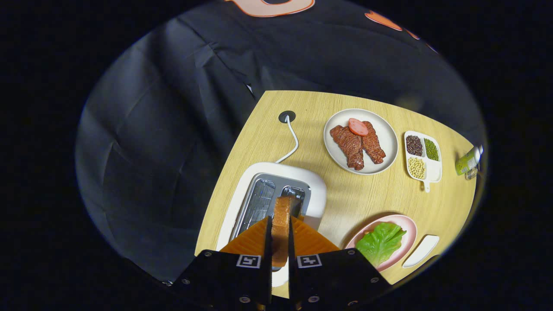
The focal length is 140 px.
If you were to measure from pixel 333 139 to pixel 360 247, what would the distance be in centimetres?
31.3

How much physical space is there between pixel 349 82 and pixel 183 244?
1153 mm

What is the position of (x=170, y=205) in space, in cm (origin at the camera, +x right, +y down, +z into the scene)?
(-49.0, 22.7, 45.8)

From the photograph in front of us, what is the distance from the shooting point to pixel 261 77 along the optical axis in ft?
2.238

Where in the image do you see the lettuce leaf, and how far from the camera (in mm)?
(381,242), 198 mm

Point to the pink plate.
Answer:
(408,224)

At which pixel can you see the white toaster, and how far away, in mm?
[317, 190], 164 mm

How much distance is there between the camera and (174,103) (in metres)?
0.475

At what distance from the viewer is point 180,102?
50.9 cm

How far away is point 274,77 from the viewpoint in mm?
654

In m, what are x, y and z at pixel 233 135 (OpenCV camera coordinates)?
(-0.286, -0.178, 0.805)

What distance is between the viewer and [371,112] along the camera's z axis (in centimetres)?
33.2

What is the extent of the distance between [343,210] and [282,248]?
24.1cm

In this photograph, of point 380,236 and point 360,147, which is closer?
point 380,236

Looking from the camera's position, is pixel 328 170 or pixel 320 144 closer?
pixel 328 170

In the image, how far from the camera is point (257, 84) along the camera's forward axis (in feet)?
2.303

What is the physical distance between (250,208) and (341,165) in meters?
0.230

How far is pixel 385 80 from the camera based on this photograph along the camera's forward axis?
0.333 meters

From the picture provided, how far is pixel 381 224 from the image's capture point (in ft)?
0.737

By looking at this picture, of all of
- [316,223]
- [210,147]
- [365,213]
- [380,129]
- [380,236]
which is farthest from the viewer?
[210,147]
